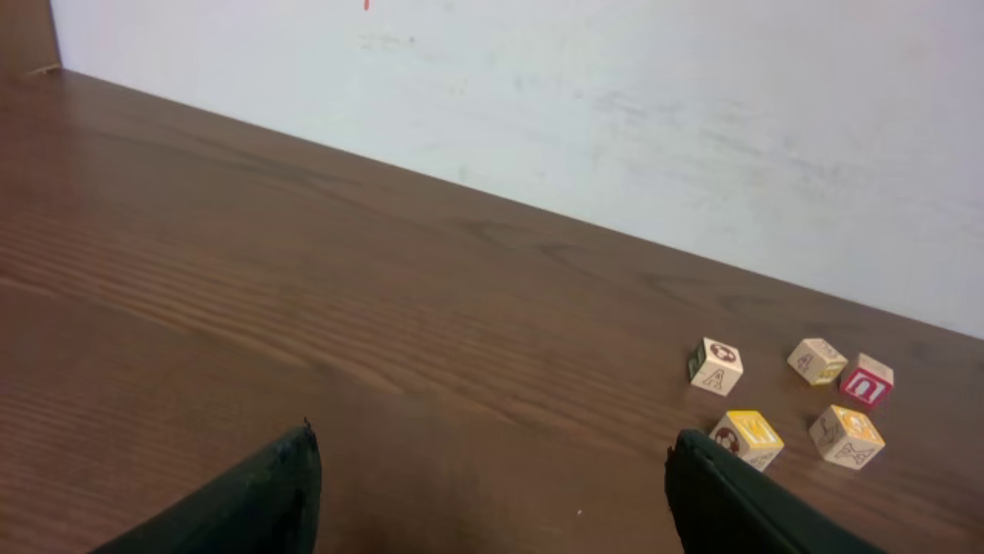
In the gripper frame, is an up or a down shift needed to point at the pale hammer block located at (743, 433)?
Down.
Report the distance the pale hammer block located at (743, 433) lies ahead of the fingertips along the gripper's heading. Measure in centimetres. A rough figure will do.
18 cm.
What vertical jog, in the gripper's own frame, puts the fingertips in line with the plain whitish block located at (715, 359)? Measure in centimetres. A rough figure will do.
Down 16 cm.
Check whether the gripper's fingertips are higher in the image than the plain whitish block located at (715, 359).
No.
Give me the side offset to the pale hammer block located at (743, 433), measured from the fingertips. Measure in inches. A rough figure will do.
Right 6 in.
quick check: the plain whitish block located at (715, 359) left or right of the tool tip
Right.
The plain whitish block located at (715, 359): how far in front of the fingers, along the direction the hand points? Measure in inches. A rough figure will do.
10 in.
